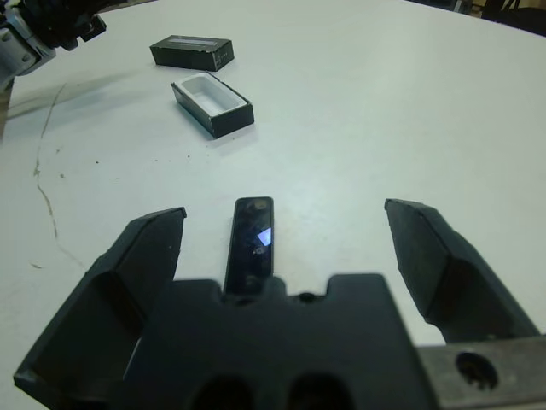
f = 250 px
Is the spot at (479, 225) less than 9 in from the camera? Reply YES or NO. YES.
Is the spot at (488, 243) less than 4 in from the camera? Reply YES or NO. NO.
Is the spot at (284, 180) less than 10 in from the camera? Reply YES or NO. YES.
